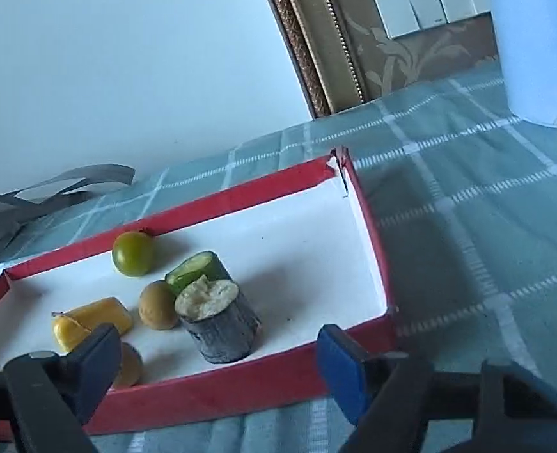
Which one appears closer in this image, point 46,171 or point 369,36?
point 369,36

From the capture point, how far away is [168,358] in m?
0.254

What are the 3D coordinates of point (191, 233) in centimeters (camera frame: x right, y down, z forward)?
(-6.6, 0.6, 36.1)

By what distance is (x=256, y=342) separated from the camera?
243 millimetres

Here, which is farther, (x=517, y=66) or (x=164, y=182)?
(x=164, y=182)

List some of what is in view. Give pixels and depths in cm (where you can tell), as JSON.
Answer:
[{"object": "dark-skinned sugarcane stub", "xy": [220, 325], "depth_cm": 22.7}, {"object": "brown longan", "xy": [157, 306], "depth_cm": 26.7}, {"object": "green round fruit", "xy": [132, 253], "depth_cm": 33.8}, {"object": "yellow fruit wedge", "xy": [93, 322]}]

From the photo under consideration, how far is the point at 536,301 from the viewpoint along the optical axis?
0.651 ft

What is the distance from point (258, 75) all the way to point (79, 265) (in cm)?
42.1

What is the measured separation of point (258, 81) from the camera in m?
0.685

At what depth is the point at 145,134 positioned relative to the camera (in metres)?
0.728

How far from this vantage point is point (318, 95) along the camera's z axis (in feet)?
1.995

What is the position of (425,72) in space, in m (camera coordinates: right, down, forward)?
(0.203, -0.205, 0.603)

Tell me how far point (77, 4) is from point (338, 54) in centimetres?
40.7

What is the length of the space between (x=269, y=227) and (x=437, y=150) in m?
0.153

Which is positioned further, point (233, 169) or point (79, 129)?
point (79, 129)

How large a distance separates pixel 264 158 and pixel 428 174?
208mm

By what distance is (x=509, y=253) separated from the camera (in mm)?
236

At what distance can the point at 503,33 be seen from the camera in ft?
1.163
